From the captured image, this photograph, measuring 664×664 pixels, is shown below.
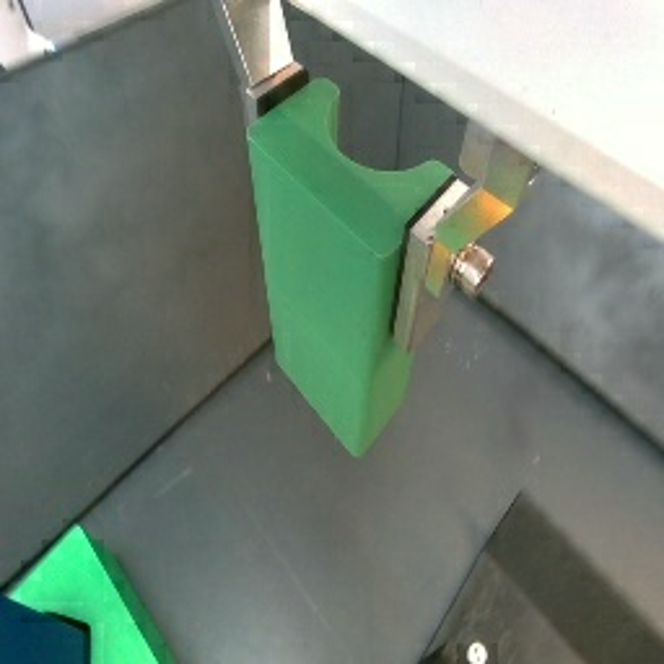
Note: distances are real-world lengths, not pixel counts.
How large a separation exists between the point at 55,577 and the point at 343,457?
0.624 ft

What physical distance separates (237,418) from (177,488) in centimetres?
5.9

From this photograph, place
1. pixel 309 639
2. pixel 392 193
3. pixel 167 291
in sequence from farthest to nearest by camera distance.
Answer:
pixel 167 291
pixel 309 639
pixel 392 193

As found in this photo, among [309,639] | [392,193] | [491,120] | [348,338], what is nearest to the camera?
[491,120]

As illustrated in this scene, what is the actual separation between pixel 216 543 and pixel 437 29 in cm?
27.7

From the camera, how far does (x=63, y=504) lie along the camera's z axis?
278mm

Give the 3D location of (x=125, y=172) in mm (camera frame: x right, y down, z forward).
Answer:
(-144, -87, 291)

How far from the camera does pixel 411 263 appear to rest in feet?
0.358

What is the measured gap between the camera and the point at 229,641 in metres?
0.255

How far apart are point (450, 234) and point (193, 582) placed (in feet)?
0.834

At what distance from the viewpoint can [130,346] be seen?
0.297m

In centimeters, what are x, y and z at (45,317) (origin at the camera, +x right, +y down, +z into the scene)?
(-18.7, -0.7, 26.9)

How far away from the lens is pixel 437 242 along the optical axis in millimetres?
99

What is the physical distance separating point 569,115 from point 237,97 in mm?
315

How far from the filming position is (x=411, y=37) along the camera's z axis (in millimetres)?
76

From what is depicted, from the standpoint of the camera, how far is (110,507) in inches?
11.53

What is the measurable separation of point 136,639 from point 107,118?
0.827 ft

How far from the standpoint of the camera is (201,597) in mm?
266

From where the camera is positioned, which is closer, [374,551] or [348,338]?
[348,338]

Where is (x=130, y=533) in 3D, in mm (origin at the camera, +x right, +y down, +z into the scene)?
(-137, 107, 285)

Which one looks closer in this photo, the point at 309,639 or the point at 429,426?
the point at 309,639

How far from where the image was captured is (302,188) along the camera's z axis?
118mm

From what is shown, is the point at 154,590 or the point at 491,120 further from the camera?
the point at 154,590
